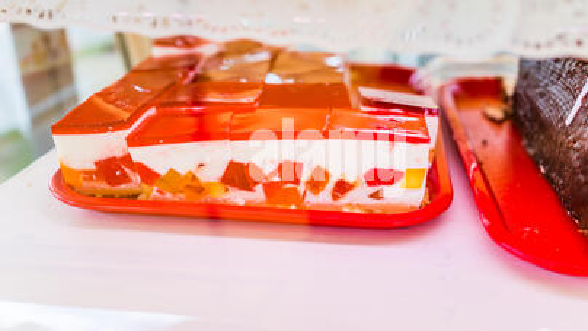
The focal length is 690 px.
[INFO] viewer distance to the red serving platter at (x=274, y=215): 437 mm
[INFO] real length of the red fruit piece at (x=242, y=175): 25 mm
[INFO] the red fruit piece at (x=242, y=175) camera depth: 445 mm
